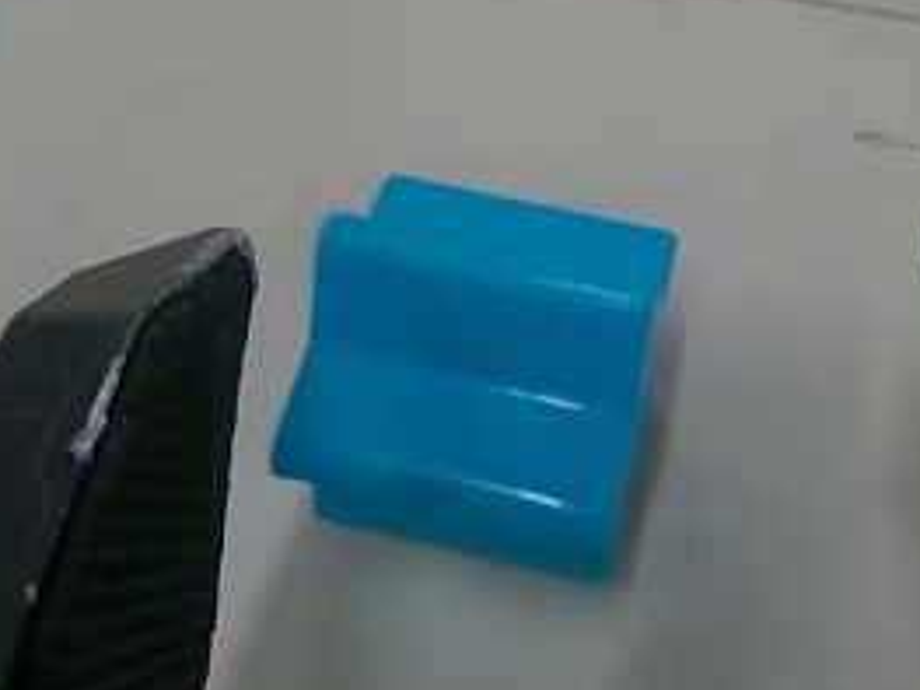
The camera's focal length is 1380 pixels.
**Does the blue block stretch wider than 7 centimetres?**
No.

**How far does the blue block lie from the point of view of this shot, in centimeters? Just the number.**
11.6

